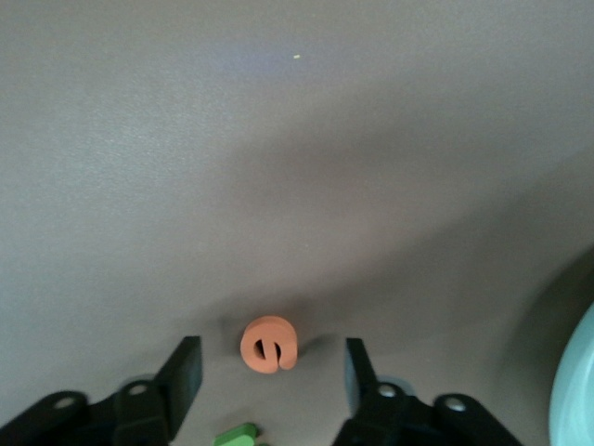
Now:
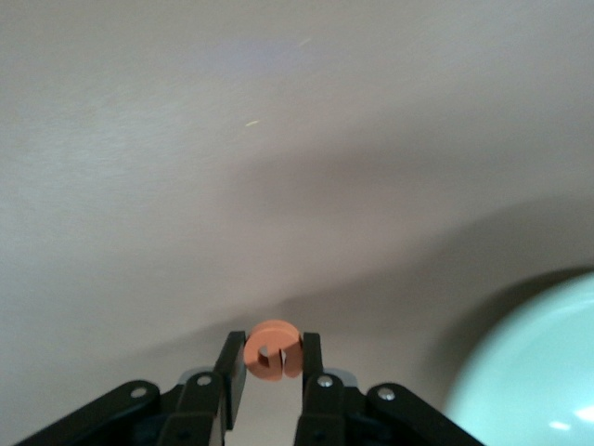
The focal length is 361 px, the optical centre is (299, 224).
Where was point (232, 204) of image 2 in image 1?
[272, 159]
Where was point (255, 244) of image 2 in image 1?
[301, 205]
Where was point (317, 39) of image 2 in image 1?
out of view
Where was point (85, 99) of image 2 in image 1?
[96, 48]
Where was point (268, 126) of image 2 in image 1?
[309, 63]
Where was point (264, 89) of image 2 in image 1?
[303, 18]
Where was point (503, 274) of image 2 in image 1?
out of view
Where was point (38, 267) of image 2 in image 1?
[57, 248]
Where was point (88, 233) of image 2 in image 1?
[110, 206]
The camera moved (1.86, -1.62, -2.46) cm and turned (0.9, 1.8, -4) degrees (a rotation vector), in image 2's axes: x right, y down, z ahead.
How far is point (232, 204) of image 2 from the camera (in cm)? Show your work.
Same point in image 1: (272, 159)
Lens distortion: small
With the camera's turn undone = (272, 159) rotated by (-0.9, -1.8, 4) degrees = (265, 163)
Shift in y = 163 - 204 = -41 px
Pixels from centre = 163 - 224 = -61 px
Depth = (focal length × move down - pixels from centre × move ahead) / shift = (361 × (-1.62) - (-61) × (-2.46)) / (-41) = (-584.82 - 150.06) / (-41) = -734.88 / (-41) = 17.9 cm
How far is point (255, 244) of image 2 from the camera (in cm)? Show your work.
Same point in image 1: (301, 205)
Lens distortion: small
With the camera's turn undone = (301, 205) rotated by (-0.9, -1.8, 4) degrees = (291, 210)
Shift in x = 291 - 255 = 36 px
Pixels from centre = 291 - 299 = -8 px
Depth = (focal length × move right - pixels from centre × move ahead) / shift = (361 × 1.86 - (-8) × (-2.46)) / 36 = (671.46 - 19.68) / 36 = 651.78 / 36 = 18.1 cm
